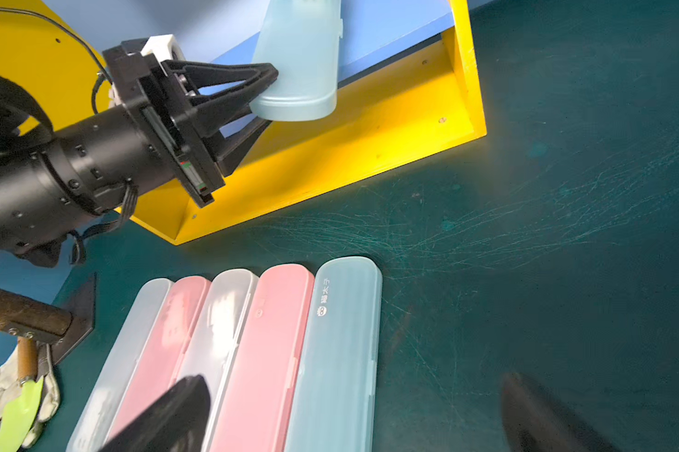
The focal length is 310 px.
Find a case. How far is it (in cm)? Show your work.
Pixel: (299, 50)
Opposite edges: (257, 43), (339, 50)
Size in pixels = sqrt((339 - 257)^2 + (50 - 43)^2) = 82 px
Real size: about 7.4 cm
Distance = focal length * real size / size in pixels = 310 * 7.4 / 82 = 28.0 cm
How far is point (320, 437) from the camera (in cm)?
26.4
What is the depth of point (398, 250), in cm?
34.1
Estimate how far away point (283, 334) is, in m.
0.335
